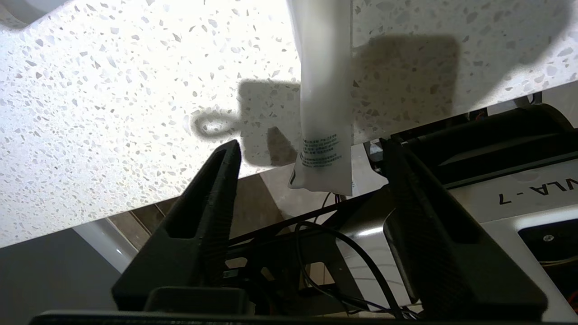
the spot at pixel (482, 23) z-depth (m) = 0.132
viewer distance to the spot at pixel (82, 261) (m) = 0.655
the spot at pixel (520, 245) depth (from camera) (m) = 0.216
camera depth of the spot at pixel (4, 209) (m) = 0.245
camera range to the spot at pixel (311, 165) (m) = 0.155
farther of the spot at pixel (357, 311) and the spot at pixel (531, 199) = spot at pixel (357, 311)
the spot at pixel (520, 245) distance from the spot at pixel (482, 23) (m) = 0.170
